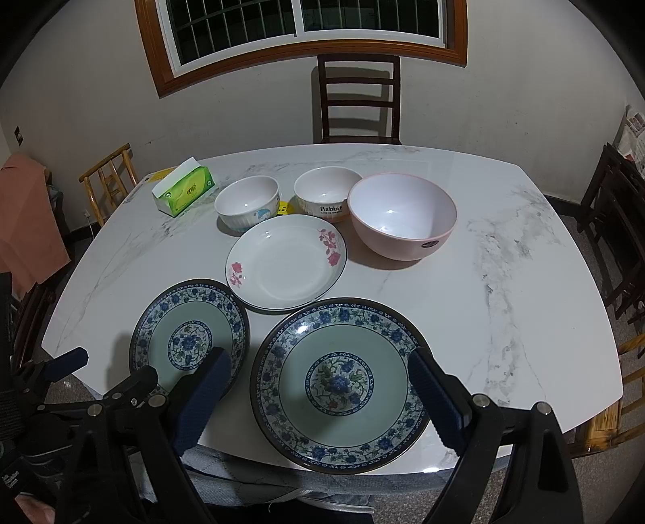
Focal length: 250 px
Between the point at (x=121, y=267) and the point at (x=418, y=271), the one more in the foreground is the point at (x=418, y=271).
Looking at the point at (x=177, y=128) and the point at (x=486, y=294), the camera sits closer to the point at (x=486, y=294).
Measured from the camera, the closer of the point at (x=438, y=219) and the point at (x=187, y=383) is the point at (x=187, y=383).
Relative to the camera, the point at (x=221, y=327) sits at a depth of 11.9 in.
